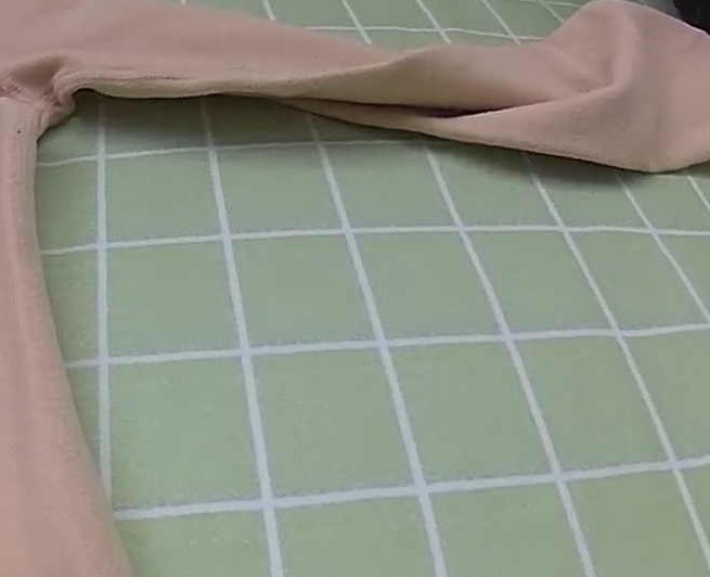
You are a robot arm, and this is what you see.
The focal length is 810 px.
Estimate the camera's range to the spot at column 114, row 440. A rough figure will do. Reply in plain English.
The photo places the spot at column 114, row 440 at a depth of 19 cm.
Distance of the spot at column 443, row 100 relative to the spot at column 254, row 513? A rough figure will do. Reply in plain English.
A straight line from the spot at column 254, row 513 to the spot at column 443, row 100 would be 17 cm long.
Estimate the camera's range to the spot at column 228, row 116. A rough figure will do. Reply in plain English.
From the viewpoint of this photo, the spot at column 228, row 116 is 30 cm away.
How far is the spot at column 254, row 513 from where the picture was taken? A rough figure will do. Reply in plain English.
The spot at column 254, row 513 lies at roughly 18 cm from the camera.
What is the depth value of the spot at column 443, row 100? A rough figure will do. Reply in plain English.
By my estimate, the spot at column 443, row 100 is 29 cm from the camera.
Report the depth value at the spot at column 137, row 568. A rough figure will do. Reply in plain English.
The camera sees the spot at column 137, row 568 at a depth of 17 cm.
